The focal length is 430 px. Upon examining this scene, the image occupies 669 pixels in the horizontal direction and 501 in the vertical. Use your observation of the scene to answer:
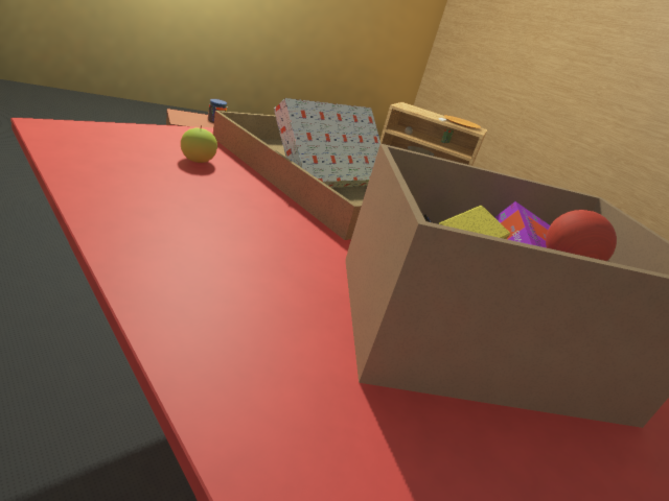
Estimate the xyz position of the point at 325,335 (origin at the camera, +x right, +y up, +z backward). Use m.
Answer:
(-0.012, -0.116, -0.590)

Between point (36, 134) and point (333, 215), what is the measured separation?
26.61 inches

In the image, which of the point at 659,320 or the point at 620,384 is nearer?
the point at 659,320

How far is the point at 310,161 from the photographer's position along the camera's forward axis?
3.298 ft

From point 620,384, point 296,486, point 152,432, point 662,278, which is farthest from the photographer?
point 152,432

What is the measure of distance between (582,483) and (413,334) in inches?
9.67

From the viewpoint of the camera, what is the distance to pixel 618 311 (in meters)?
0.49

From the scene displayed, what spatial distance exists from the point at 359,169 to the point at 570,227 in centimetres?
61.6

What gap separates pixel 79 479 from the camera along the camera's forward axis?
104.3cm

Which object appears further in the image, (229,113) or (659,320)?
(229,113)

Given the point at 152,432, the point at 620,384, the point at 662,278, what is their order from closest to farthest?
the point at 662,278 < the point at 620,384 < the point at 152,432

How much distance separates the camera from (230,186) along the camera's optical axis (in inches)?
37.58

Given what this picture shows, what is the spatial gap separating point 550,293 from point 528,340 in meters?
0.07

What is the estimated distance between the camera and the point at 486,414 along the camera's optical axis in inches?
21.02

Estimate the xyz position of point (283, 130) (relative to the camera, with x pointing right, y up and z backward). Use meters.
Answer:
(-0.120, 0.282, -1.021)

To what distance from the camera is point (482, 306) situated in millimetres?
478

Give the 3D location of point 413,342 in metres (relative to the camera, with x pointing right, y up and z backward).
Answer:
(0.091, -0.107, -0.500)

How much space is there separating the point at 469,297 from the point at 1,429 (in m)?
1.24

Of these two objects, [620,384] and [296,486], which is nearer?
[296,486]

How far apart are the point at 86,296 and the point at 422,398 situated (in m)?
1.47

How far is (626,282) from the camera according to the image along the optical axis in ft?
1.54

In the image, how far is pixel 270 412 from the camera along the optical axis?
457 mm

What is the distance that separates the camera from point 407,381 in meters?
0.53
